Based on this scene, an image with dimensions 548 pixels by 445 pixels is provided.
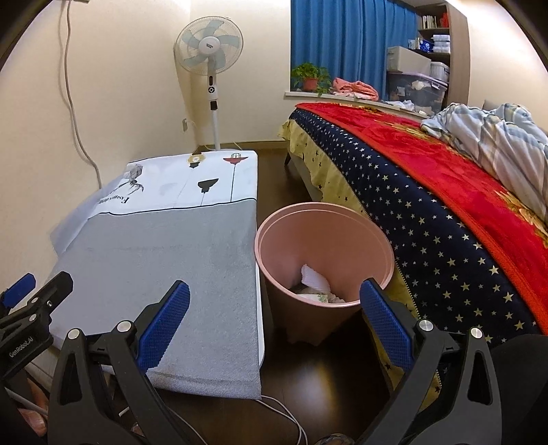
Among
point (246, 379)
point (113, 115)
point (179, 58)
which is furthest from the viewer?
point (179, 58)

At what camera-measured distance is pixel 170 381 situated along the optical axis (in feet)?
0.531

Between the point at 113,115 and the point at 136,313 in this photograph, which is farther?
the point at 113,115

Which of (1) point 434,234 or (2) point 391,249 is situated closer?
(1) point 434,234

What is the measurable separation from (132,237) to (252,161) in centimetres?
39.9

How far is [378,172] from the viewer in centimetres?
36.6

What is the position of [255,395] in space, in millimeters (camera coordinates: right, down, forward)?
(-18, 171, 158)

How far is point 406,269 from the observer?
291 mm

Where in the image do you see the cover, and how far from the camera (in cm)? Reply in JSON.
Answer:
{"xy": [164, 260], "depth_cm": 31.1}

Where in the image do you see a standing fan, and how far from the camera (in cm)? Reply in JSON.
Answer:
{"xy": [211, 51], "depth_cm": 91.6}

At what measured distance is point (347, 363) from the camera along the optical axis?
0.436 m

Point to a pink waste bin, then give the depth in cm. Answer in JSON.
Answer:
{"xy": [343, 236], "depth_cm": 45.5}

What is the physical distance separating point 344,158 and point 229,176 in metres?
0.301

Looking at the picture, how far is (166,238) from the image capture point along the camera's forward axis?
1.165 feet

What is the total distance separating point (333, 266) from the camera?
1.658ft

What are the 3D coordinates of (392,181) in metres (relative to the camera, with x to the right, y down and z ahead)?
(0.212, -0.077, 0.327)

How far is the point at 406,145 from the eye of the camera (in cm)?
39.5

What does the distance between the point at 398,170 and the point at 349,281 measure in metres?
0.280

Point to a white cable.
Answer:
[296,422]

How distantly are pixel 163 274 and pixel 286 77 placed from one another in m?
1.653

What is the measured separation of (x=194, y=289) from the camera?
0.270m
